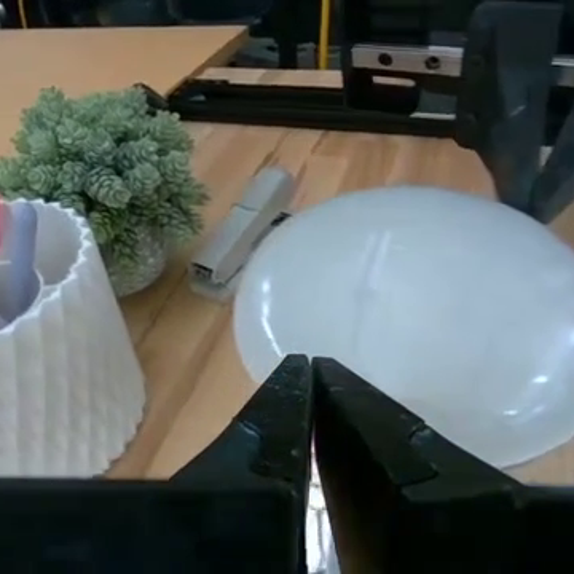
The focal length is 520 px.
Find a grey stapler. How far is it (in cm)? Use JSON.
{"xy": [257, 214], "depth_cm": 38.8}
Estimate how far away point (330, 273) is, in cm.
15.2
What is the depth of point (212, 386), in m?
0.32
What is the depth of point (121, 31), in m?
0.98
